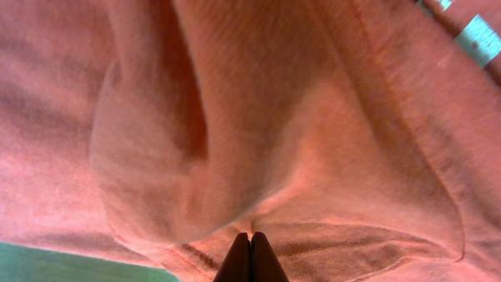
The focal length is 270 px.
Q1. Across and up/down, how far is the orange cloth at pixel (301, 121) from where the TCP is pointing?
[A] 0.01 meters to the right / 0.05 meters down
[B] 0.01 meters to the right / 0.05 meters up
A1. [B]

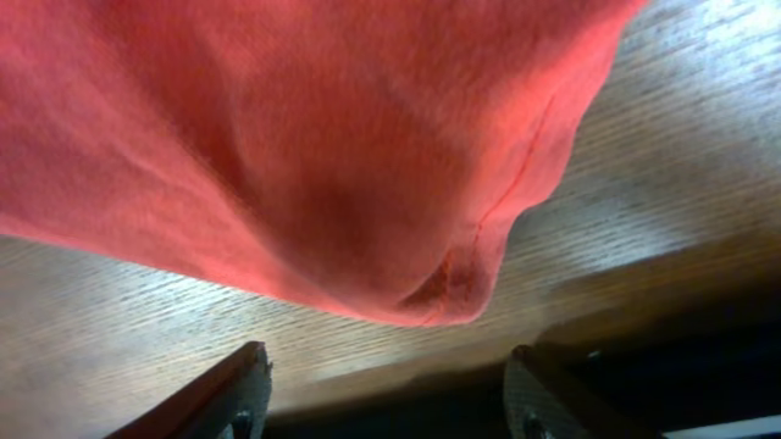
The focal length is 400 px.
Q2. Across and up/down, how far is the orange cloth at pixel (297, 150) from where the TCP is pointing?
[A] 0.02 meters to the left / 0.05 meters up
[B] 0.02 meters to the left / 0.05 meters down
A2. [A]

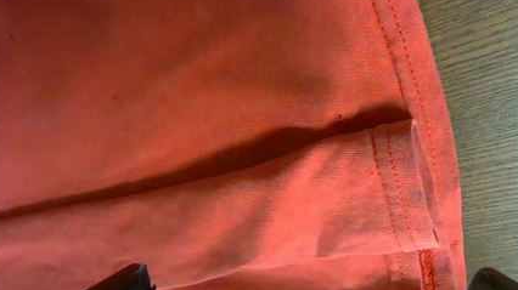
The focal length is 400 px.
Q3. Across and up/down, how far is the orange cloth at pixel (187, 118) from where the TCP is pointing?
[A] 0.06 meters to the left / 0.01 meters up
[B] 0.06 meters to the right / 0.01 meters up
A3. [A]

